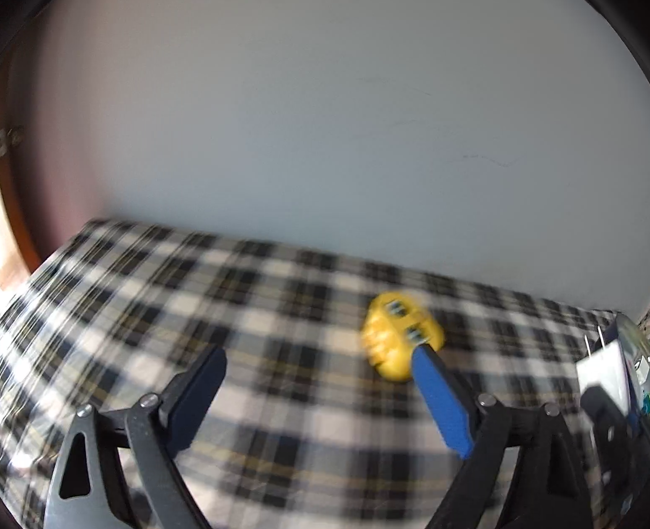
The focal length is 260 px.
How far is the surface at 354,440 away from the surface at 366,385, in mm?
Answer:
41
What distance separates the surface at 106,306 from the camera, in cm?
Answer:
16.9
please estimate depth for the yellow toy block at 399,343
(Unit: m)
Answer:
0.160
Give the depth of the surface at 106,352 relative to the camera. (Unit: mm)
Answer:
135
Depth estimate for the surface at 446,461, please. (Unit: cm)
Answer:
11.3
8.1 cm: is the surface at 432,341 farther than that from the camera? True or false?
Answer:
true
